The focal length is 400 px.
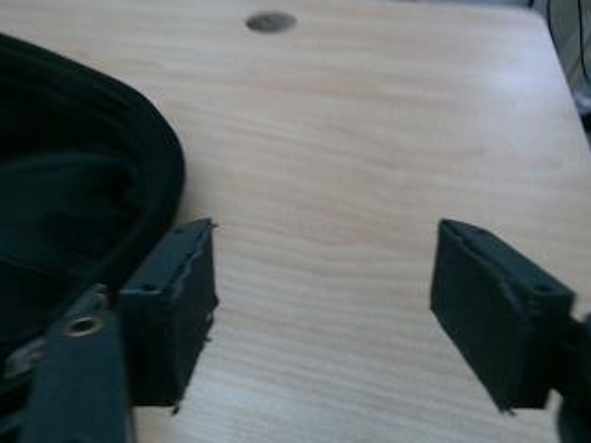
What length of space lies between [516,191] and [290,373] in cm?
16.1

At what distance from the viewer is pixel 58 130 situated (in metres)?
0.232

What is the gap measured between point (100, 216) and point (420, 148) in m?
0.188

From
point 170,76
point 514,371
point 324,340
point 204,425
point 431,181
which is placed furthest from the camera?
point 170,76

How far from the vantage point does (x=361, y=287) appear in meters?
0.184

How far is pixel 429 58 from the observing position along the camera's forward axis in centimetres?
33.1

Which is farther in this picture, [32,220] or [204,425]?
[32,220]

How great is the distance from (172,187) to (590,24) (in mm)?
1412

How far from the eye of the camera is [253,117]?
275 mm

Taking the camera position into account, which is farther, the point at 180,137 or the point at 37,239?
the point at 180,137

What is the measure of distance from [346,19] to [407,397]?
35.4 centimetres

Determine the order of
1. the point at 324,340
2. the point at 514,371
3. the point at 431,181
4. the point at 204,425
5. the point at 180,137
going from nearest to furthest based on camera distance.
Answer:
the point at 514,371 → the point at 204,425 → the point at 324,340 → the point at 431,181 → the point at 180,137

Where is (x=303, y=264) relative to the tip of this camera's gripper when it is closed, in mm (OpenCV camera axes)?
(-3, 14, 80)

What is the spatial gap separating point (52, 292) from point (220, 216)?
8.5 centimetres

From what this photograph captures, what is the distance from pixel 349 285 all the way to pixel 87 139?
171 mm

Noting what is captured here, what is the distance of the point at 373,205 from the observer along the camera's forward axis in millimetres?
218

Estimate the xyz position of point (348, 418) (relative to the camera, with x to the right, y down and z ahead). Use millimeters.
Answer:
(19, 72, 146)

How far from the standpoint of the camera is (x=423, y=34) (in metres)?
0.362

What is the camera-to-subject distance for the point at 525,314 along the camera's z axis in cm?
6.8

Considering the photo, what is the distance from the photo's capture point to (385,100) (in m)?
0.288

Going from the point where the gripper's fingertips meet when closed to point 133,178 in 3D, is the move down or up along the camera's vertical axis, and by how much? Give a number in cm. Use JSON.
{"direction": "up", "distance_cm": 3.0}

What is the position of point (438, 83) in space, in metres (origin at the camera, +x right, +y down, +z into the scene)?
(0.108, -0.104, 0.304)

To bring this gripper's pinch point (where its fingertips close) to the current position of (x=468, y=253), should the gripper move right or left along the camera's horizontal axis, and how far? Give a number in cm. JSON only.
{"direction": "right", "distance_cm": 2.9}

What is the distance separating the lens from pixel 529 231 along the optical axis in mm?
205

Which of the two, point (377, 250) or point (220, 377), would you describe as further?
point (377, 250)

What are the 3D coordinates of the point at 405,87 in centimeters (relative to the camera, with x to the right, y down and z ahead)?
(8.2, -10.0, 30.0)

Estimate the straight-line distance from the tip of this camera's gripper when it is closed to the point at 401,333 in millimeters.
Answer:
78
